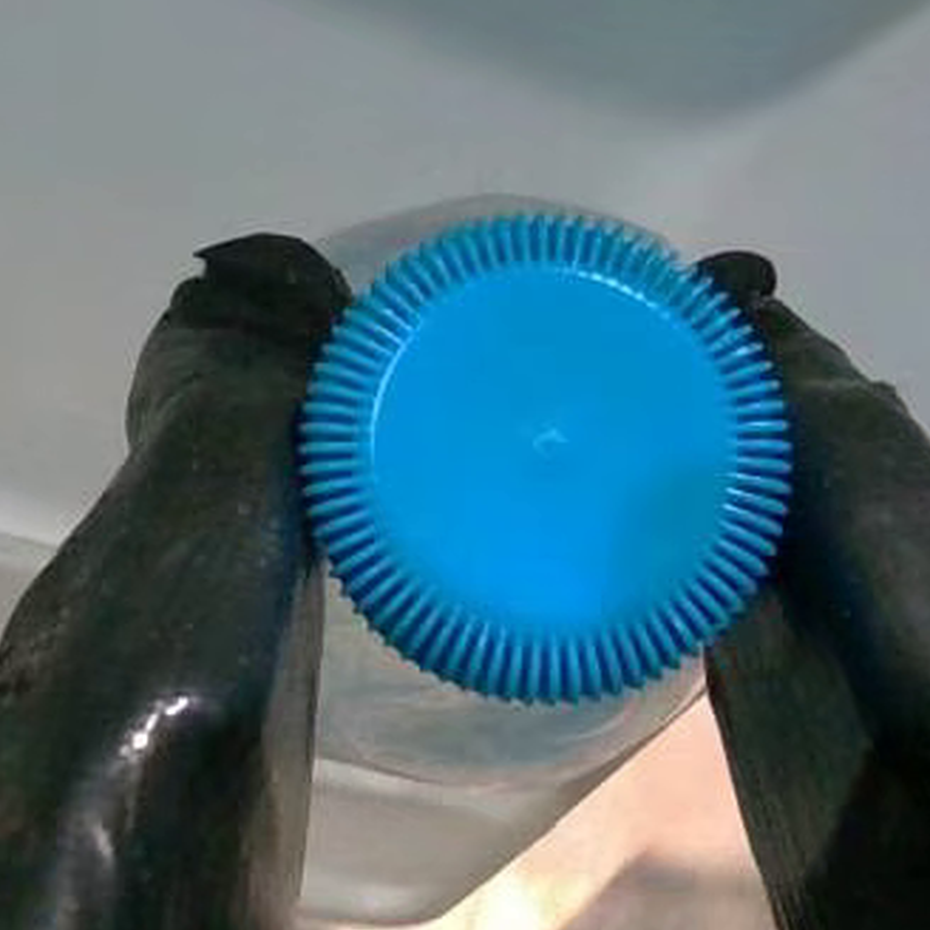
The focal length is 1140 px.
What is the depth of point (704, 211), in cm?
22.2
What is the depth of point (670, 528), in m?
0.072
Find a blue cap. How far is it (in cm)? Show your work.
Pixel: (548, 455)
Endpoints: (301, 459), (786, 459)
Apparent size = 786 - 301 = 485 px
Physical size ≈ 3.1 cm
Depth = focal length · physical size / apparent size = 1140 · 3.1 / 485 = 7.3 cm
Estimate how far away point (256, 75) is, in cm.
22.2
